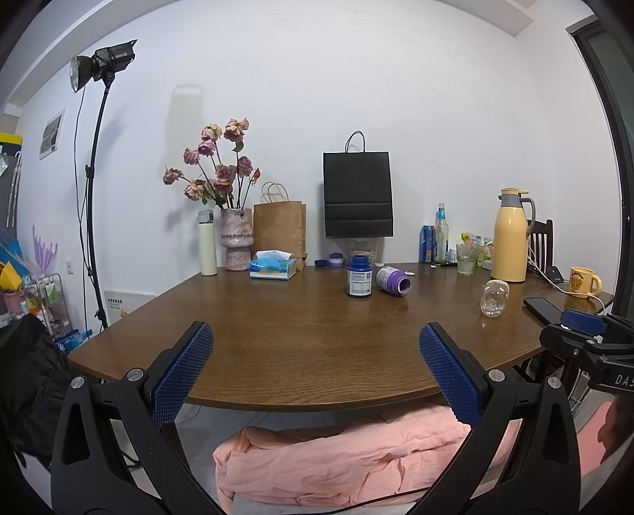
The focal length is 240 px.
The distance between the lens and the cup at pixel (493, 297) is 40.1 cm.
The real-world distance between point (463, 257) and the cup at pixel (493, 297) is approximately 38.9 cm.
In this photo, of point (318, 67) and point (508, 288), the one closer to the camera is point (508, 288).
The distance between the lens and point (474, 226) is 102.6 cm.
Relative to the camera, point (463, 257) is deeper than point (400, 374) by 47.9 cm.
